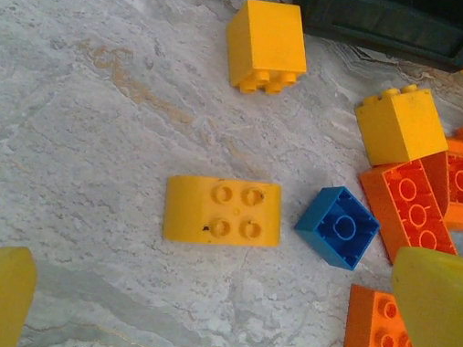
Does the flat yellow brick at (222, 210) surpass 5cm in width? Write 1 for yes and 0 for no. 0
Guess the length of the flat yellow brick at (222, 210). 6.0cm.
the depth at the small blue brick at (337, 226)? 19.8cm.
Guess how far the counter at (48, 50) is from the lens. 18.1cm.
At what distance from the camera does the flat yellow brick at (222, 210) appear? 17.4cm.
